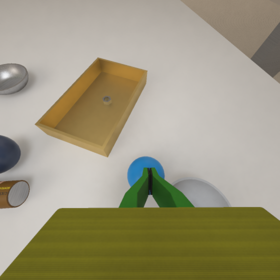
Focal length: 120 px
distance from the nut located at (106, 99) to the surface at (136, 80)? Roughly is fine. Answer: Somewhere around 9 cm.
Depth estimate for the ball located at (138, 167), please. Roughly is fine. Answer: Close to 15 cm.
Tell me the distance from the camera to the surface at (84, 19). Roughly is fine. Answer: About 44 cm from the camera.
Can you see whether the bowl located at (12, 78) or the surface at (33, 165) is farther from the camera? Answer: The bowl located at (12, 78) is further away.
Depth of the tray located at (90, 107) from the viewer? Roughly is fine. Answer: It's 25 cm away.
